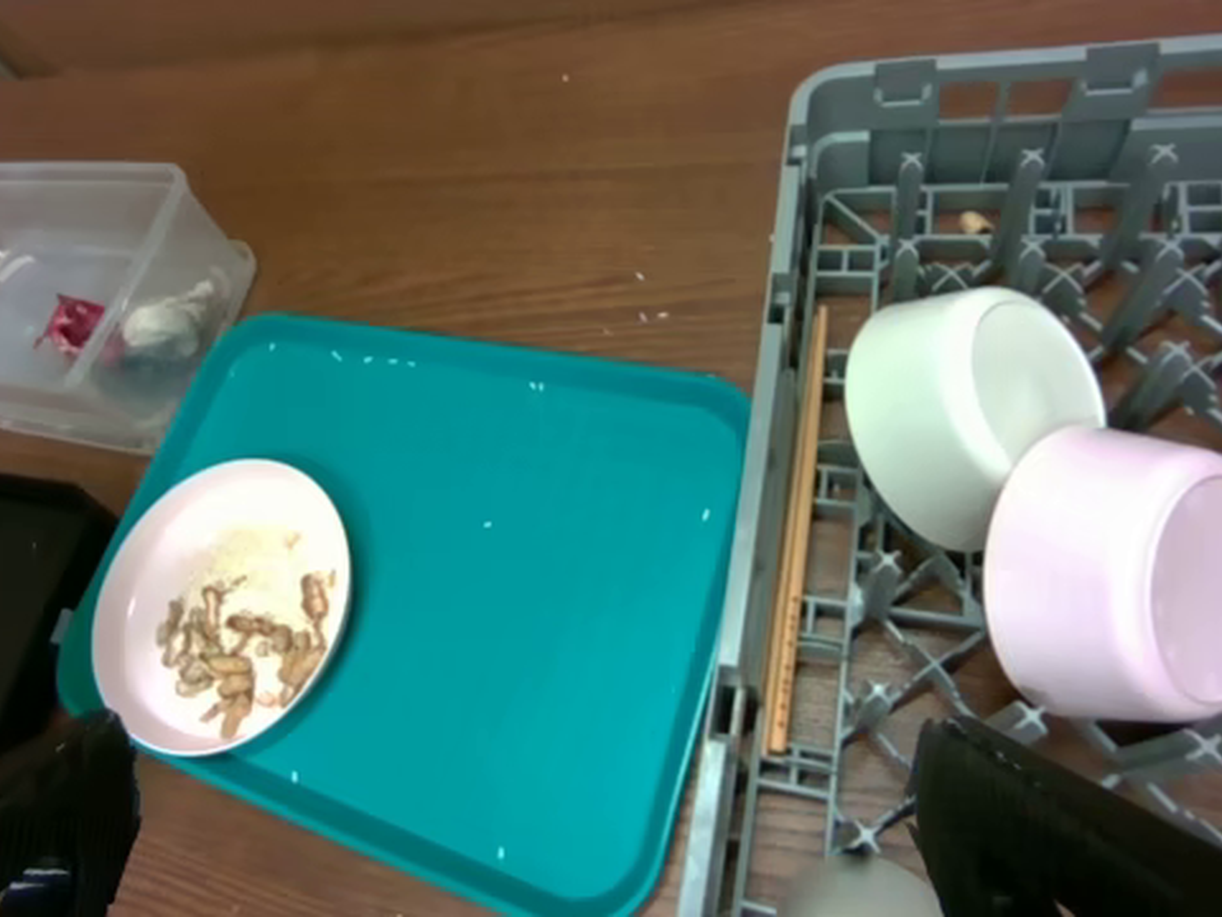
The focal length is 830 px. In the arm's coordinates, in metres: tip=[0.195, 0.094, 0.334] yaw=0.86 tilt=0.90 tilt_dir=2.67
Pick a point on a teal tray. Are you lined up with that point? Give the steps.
Teal tray: pixel (528, 469)
Where the gripper would land if it went straight down: (715, 814)
Gap right in the picture ≈ -0.103 m
Gap up in the picture ≈ 0.196 m
Picture right, in the arm's axes = (cos(yaw), sin(yaw)) = (cos(0.86), sin(0.86)) = (0.652, 0.758)
Picture up, in the arm's axes = (-sin(yaw), cos(yaw)) = (-0.758, 0.652)
Move = gap right * picture right + gap up * picture up = -0.103 * (0.652, 0.758) + 0.196 * (-0.758, 0.652) = (-0.216, 0.050) m
Target = tip + move = (0.195, 0.094) + (-0.216, 0.050) = (-0.021, 0.144) m
Length of the move = sqrt((-0.216)^2 + 0.050^2) = 0.222 m
Lined up (within 0.02 m)? 0.222 >= 0.02, so no
